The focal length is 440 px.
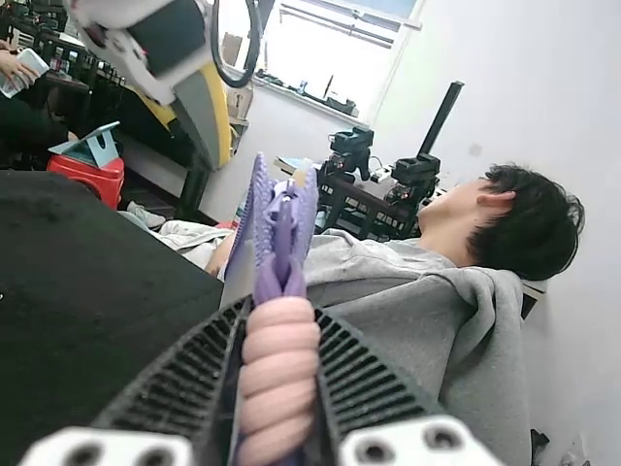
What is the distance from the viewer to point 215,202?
2.465 meters

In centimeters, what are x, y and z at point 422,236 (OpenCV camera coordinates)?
(20.3, 1.7, 76.0)

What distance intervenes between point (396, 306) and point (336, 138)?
725 millimetres

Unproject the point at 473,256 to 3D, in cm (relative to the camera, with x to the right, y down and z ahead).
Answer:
(26.1, 4.7, 68.4)

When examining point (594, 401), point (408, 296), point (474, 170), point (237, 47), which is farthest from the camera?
point (237, 47)

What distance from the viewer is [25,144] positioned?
179.8cm

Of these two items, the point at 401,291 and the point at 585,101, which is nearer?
the point at 401,291

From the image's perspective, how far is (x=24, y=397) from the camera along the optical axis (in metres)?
0.338

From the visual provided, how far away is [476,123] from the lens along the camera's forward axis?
179.3cm

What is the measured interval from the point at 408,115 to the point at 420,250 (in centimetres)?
135.2

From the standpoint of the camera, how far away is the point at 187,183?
2.463m

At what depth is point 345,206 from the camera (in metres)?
1.285

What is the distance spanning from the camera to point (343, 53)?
6.746ft

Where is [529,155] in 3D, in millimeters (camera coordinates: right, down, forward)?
(868, -275, 1707)

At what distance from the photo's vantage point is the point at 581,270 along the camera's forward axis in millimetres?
1541

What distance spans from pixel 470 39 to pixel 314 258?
1.550 metres

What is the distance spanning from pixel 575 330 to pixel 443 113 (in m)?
0.887

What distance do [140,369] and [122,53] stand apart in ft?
1.029

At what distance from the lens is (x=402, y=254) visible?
25.77 inches

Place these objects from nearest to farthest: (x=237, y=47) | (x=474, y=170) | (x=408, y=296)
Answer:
(x=408, y=296), (x=474, y=170), (x=237, y=47)

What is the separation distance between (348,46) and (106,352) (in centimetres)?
193.0

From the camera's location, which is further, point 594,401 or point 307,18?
point 307,18

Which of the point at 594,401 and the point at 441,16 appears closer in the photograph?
the point at 594,401
